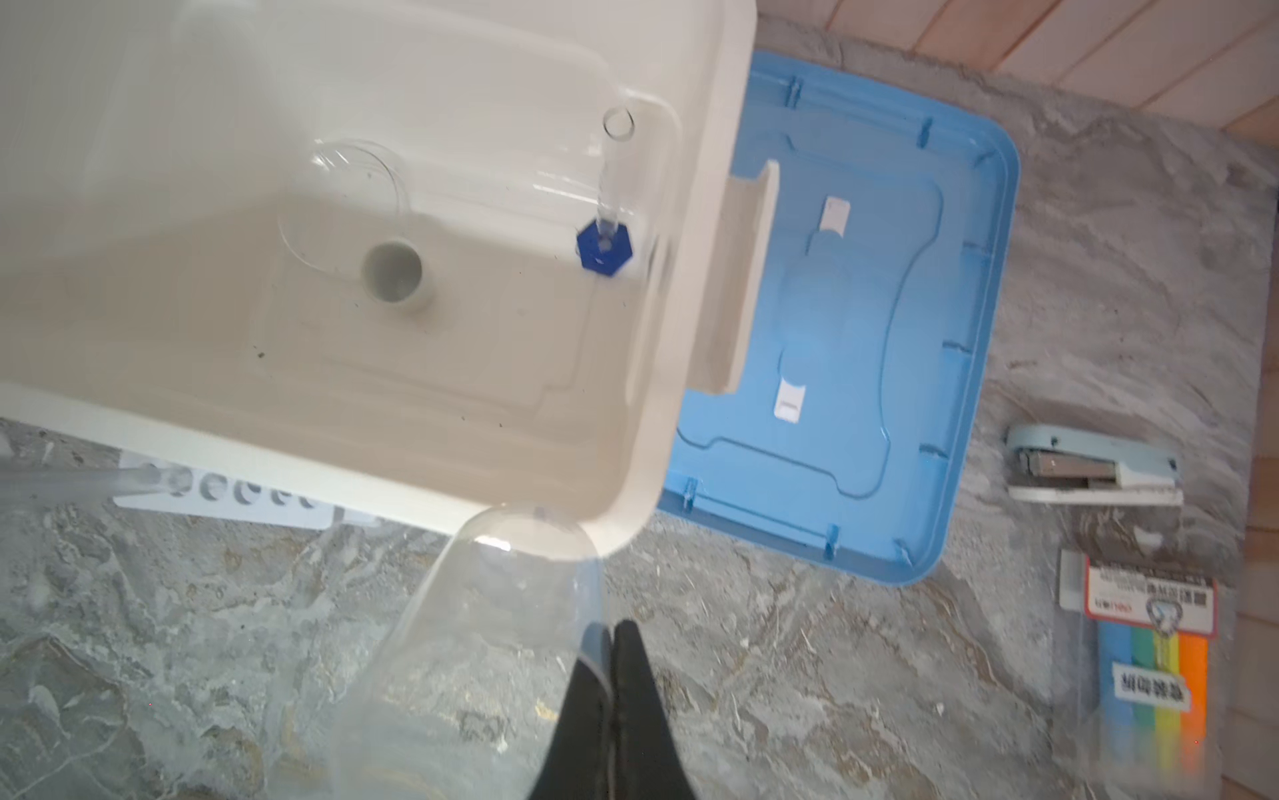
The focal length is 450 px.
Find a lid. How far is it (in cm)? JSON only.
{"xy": [815, 462], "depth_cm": 32.4}
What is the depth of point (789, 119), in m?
0.35
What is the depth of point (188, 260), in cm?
28.2
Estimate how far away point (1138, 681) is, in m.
0.30
